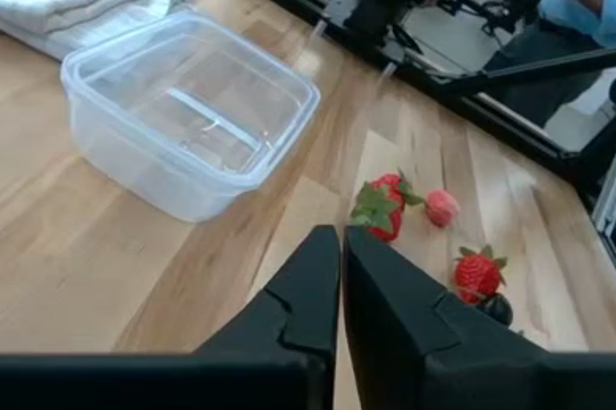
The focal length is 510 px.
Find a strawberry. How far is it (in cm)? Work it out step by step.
Position in the image: (479, 268)
Edges: (455, 271), (503, 279)
Apparent span = sqrt((503 - 455)^2 + (279 - 271)^2) = 49 px
True span: about 3.4 cm
Distance = focal length * true span / apparent span = 510 * 3.4 / 49 = 35.4 cm
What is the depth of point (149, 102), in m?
0.367
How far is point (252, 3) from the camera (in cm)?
64.7
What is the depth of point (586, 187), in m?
0.707
